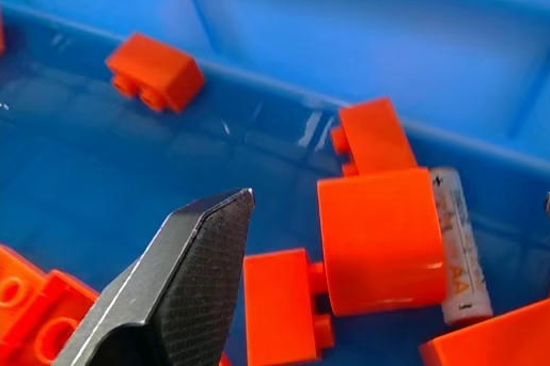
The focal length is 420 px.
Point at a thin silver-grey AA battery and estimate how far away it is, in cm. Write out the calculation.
Position in the image: (460, 243)
Endpoints: (439, 168), (469, 320)
Size in pixels = sqrt((469 - 439)^2 + (320 - 168)^2) = 155 px
Real size ≈ 5.0 cm
Depth = focal length * real size / size in pixels = 420 * 5.0 / 155 = 13.5 cm
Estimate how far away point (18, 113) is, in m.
0.185
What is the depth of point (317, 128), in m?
0.170
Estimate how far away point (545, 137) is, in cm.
14.3
